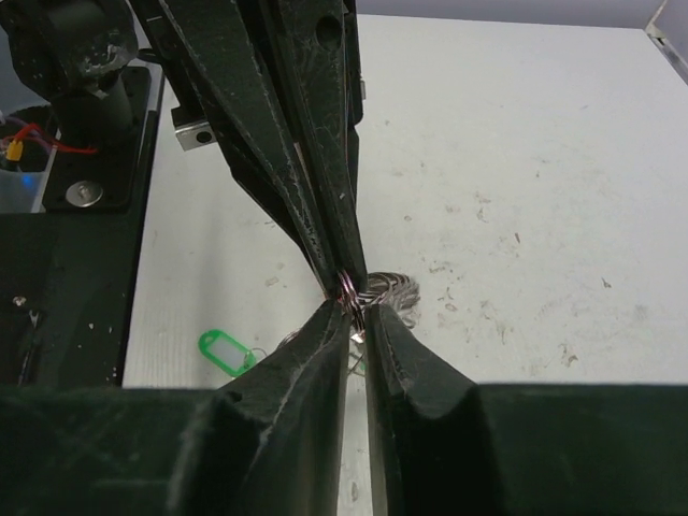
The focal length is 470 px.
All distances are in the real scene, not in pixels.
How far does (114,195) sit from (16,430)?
17.07 inches

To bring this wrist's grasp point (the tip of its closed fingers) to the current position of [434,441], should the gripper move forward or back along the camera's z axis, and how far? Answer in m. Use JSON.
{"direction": "back", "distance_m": 0.104}

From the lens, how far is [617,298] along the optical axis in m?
0.422

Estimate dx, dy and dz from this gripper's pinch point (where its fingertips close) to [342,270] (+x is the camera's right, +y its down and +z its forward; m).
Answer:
(-0.004, -0.014, 0.000)

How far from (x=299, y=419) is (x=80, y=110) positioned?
0.436 meters

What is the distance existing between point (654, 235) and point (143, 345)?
49.6cm

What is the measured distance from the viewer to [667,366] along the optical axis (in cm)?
38.7

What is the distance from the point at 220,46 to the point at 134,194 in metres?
0.341

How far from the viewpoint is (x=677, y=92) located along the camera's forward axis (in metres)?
0.624

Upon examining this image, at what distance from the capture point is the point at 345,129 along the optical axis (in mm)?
143

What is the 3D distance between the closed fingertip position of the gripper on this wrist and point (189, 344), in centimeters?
24.8

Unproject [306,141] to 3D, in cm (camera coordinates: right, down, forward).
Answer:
(-1.1, -3.5, 14.2)

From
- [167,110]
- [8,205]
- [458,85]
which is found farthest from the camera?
[458,85]

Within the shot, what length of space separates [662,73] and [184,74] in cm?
73.1

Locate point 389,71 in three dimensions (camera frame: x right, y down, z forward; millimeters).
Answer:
(58, -235, 584)

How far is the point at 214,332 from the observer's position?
366mm

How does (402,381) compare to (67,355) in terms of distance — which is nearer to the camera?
(402,381)

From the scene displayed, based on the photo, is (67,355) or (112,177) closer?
(67,355)

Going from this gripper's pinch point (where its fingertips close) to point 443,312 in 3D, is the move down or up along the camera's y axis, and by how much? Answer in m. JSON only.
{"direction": "down", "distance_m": 0.028}

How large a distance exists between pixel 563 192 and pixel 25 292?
0.508 m

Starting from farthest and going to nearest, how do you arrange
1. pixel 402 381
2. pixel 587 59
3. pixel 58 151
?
pixel 587 59 > pixel 58 151 > pixel 402 381

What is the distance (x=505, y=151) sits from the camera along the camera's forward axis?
0.521 meters

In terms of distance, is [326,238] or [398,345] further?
[326,238]

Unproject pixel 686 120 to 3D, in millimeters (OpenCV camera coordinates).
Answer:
(452, -181, 589)

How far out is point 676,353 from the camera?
395mm

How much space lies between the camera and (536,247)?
446 millimetres

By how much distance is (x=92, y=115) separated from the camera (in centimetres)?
41.8
